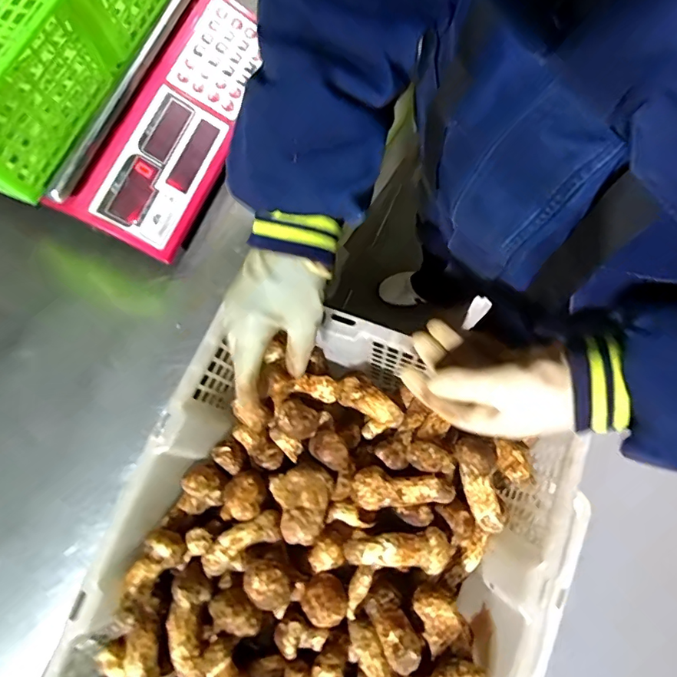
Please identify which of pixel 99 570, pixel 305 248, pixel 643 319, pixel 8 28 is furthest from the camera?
pixel 8 28

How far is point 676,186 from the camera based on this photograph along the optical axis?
178 millimetres

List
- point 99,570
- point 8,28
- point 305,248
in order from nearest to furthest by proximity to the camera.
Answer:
point 305,248 → point 99,570 → point 8,28

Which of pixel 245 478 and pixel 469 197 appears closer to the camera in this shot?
pixel 469 197

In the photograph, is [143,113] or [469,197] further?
[143,113]

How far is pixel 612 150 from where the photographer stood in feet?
0.93

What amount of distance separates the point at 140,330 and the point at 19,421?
15.0 centimetres

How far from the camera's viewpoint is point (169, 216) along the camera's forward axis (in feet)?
1.64

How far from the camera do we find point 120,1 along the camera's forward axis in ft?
1.41

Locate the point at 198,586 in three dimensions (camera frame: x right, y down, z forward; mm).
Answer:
(-127, 225, 440)

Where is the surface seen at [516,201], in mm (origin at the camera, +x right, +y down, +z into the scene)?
(129, -99, 350)

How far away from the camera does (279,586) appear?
1.388 ft

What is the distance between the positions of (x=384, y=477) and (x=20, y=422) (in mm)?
374

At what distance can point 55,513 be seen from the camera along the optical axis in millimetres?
475

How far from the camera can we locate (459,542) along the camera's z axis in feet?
1.57

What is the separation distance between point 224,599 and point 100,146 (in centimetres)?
44.0

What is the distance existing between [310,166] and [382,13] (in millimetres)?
106

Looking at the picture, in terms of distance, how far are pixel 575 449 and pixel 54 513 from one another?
491mm

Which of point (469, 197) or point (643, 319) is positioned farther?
point (469, 197)

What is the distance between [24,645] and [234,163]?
46.9cm

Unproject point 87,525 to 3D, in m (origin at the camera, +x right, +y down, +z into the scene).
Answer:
(-0.244, 0.182, 0.472)

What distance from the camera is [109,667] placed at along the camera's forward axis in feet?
1.42

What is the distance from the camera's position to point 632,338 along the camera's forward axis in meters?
0.30
